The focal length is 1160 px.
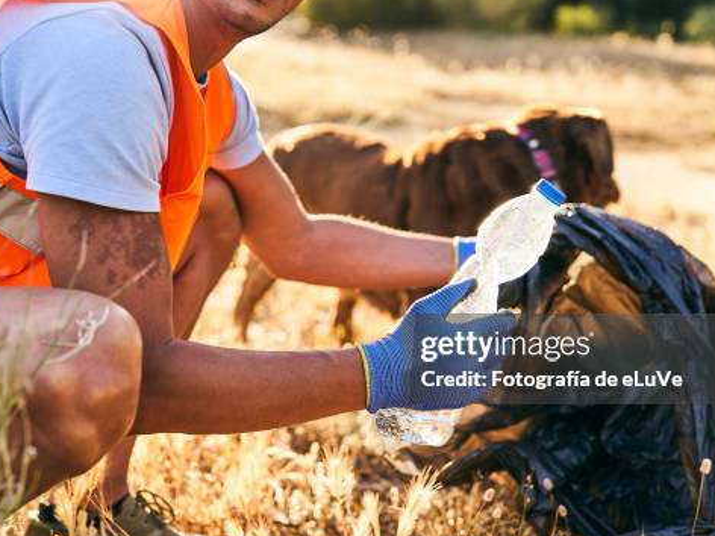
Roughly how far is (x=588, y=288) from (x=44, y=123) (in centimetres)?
161

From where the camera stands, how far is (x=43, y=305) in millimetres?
2006

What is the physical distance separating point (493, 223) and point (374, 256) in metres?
0.48

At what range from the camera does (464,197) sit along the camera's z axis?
4.43 m

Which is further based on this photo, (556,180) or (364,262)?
(556,180)

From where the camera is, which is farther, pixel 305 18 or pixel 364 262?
pixel 305 18

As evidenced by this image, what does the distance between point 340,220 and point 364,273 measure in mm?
159

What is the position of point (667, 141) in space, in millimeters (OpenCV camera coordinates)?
(2510, -1026, 9506)

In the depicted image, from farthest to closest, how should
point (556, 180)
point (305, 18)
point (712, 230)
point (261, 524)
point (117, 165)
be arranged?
point (305, 18)
point (712, 230)
point (556, 180)
point (261, 524)
point (117, 165)

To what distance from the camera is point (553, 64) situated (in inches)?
544

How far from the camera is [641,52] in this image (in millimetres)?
15154

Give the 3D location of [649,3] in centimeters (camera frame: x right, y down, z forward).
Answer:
(503, -456, 2019)

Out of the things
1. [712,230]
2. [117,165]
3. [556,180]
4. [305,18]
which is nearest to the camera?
[117,165]

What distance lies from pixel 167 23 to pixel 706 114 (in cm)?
931

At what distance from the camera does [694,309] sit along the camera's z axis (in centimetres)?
290

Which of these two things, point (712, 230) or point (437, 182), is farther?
point (712, 230)

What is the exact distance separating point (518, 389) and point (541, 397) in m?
0.06

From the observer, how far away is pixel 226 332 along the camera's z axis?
178 inches

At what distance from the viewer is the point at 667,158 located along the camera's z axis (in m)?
8.89

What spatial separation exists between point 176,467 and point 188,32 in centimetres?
126

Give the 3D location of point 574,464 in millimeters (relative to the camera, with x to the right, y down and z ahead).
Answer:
(544, 492, 2941)

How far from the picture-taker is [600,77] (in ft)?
41.1

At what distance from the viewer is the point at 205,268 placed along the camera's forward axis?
302cm
